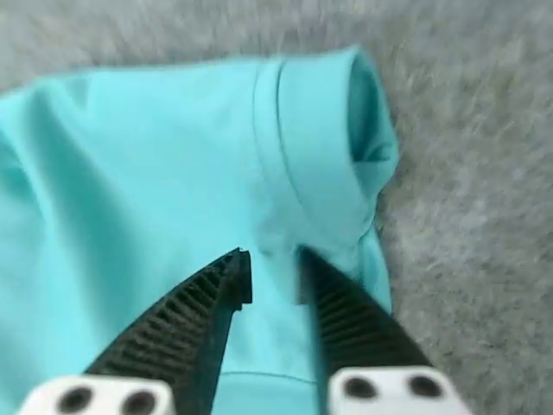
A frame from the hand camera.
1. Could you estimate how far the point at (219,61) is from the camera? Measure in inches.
5.2 in
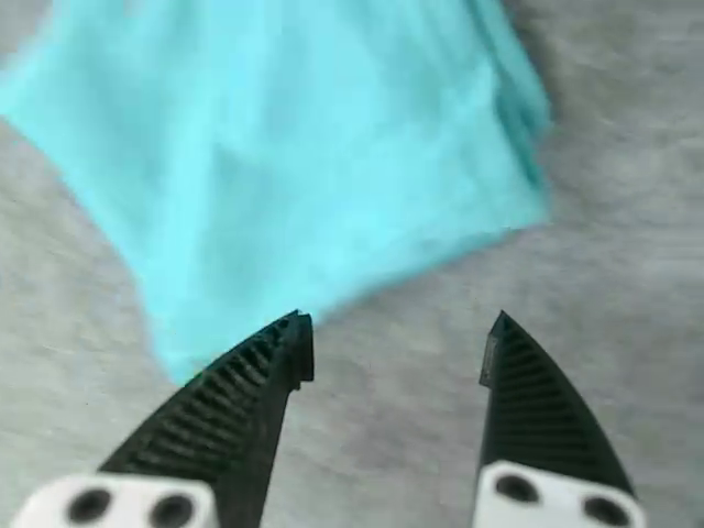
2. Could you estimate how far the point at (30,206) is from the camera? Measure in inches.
10.8 in
